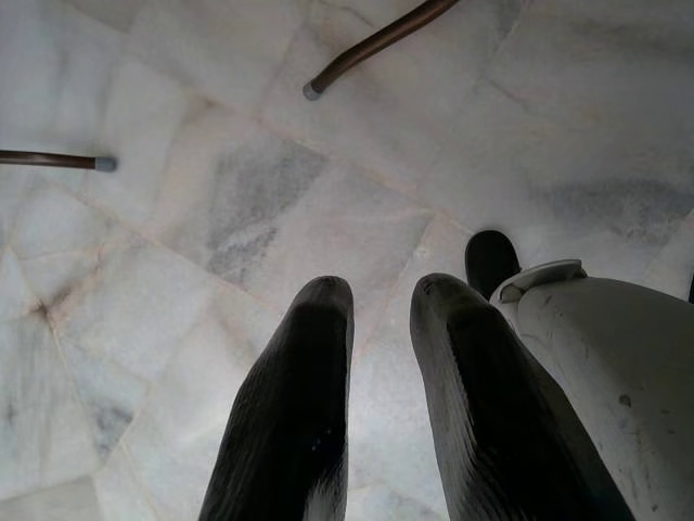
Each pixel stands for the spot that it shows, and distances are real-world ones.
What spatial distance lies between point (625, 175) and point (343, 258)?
0.413 m

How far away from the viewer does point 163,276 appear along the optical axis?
77.5 cm

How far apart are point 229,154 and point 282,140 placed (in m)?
0.096

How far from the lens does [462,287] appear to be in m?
0.087

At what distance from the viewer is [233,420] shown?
2.43 inches

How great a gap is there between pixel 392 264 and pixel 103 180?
0.546 metres

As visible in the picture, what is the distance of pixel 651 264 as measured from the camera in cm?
60.7

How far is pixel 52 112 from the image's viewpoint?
0.840 metres

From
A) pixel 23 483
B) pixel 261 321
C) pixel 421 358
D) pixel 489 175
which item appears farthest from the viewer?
pixel 23 483

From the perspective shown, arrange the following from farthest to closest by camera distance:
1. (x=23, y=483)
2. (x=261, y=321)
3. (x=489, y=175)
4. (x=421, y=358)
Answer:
(x=23, y=483) > (x=261, y=321) > (x=489, y=175) > (x=421, y=358)

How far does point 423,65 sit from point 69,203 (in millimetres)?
675

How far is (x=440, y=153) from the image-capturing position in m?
0.653

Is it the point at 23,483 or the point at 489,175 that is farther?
the point at 23,483

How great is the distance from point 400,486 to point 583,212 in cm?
49.2

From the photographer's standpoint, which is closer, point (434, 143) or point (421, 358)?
point (421, 358)

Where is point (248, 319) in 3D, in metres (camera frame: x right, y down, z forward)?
(-0.170, 0.098, 0.739)

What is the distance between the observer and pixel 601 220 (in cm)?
61.7

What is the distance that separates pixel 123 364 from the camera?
80.5 centimetres

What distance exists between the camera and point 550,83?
0.619m

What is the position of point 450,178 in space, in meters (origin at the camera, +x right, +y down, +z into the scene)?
(0.145, -0.119, 0.651)

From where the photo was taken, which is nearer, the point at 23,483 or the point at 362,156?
the point at 362,156

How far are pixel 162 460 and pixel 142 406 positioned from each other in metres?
0.103

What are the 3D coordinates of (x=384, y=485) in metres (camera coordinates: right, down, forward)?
(0.052, 0.353, 0.696)
